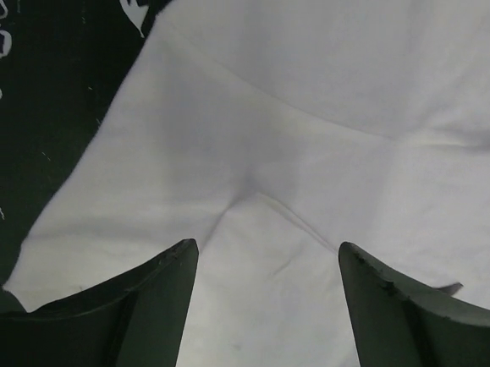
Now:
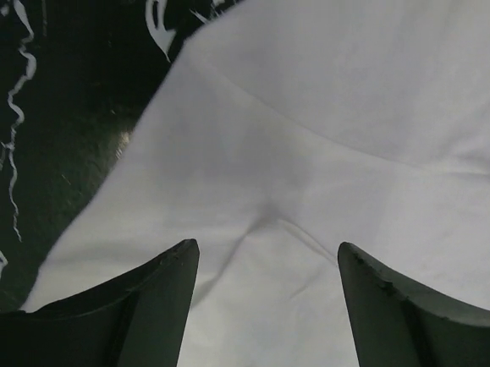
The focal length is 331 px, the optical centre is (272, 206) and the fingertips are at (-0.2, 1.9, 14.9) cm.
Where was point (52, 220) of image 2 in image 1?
[33, 196]
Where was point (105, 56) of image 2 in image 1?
[80, 32]
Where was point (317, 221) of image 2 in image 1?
[298, 196]
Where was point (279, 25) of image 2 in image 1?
out of view
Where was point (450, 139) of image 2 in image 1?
[427, 111]
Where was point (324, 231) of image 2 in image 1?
[305, 206]
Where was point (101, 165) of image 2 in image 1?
[80, 141]
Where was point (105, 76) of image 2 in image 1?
[81, 52]
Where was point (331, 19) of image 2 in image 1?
out of view
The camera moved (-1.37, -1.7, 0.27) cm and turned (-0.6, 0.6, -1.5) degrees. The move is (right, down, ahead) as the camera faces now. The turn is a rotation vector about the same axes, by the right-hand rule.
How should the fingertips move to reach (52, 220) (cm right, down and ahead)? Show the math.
Same point in image 1: (33, 196)
Lens distortion: small
Without the rotation = (33, 196) rotated by (0.6, -0.6, 1.5) degrees = (28, 186)
Shift in y = 186 - 220 = -34 px
Pixels from centre = 186 - 206 = -20 px
Depth = (focal length * move down - pixels from centre * move ahead) / shift = (331 * (-1.7) - (-20) * 0.27) / (-34) = (-562.7 - (-5.4)) / (-34) = -557.3 / (-34) = 16.4 cm
Right of the camera = (x - centre x) * depth / focal length = (52 - 272) * 16.4 / 331 = -10.9 cm
Down from the camera = (y - centre y) * depth / focal length = (220 - 206) * 16.4 / 331 = 0.7 cm
From the fingertips = (right, down, depth) - fingertips = (-10.9, 0.7, 16.4) - (-0.2, 1.9, 14.9) = (-10.7, -1.2, 1.5) cm
Would closing now pinch that exact spot? no
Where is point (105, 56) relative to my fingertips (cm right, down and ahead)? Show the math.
Same point in image 1: (80, 32)
Lens distortion: small
Without the rotation = (80, 32) rotated by (0.6, -0.6, 1.5) degrees = (79, 21)
Shift in y = 21 - 56 = -35 px
Pixels from centre = 21 - 206 = -185 px
Depth = (focal length * move down - pixels from centre * move ahead) / shift = (331 * (-1.7) - (-185) * 0.27) / (-35) = (-562.7 - (-49.95)) / (-35) = -512.75 / (-35) = 14.7 cm
Right of the camera ≈ -7.5 cm
Down from the camera ≈ -6.8 cm
From the fingertips = (right, down, depth) - fingertips = (-7.5, -6.8, 14.7) - (-0.2, 1.9, 14.9) = (-7.3, -8.7, -0.2) cm
Would closing now pinch that exact spot? no
